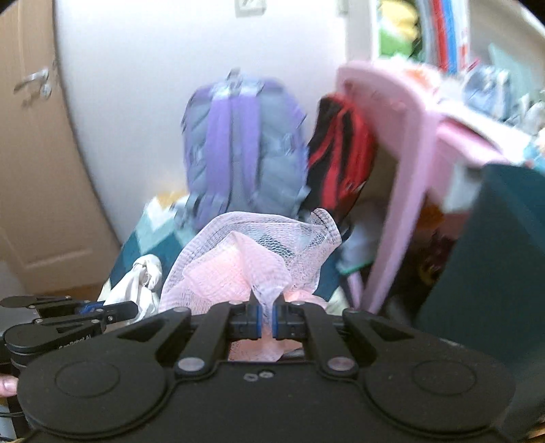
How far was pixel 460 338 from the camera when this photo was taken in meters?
0.219

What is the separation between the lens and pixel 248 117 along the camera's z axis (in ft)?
1.939

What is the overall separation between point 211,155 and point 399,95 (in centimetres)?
45.9

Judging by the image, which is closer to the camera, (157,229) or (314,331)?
(314,331)

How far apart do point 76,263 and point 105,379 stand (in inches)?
48.16

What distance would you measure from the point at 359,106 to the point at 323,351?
2.054 ft

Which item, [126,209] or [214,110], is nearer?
[214,110]

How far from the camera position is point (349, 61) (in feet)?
1.897

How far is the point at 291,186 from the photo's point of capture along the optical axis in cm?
64.3

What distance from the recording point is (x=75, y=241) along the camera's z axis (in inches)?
33.82

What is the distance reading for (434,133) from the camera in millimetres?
266

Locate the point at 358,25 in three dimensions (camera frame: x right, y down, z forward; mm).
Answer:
(230, -523, 453)

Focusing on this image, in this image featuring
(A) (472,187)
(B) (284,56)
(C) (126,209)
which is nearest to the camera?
(A) (472,187)

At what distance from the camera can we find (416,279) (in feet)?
2.043

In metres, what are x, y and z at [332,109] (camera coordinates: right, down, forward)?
(0.158, -0.302, 0.562)

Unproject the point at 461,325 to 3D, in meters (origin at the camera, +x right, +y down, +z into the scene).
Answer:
(0.226, 0.109, 0.218)

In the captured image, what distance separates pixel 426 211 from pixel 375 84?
0.583 meters

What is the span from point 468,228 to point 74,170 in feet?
3.512

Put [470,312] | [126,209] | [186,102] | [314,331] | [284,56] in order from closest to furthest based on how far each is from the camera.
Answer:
[314,331], [470,312], [284,56], [186,102], [126,209]

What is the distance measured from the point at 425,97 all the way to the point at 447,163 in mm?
94

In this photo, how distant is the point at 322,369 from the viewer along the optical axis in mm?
55

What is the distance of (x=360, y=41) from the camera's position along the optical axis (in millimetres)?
474
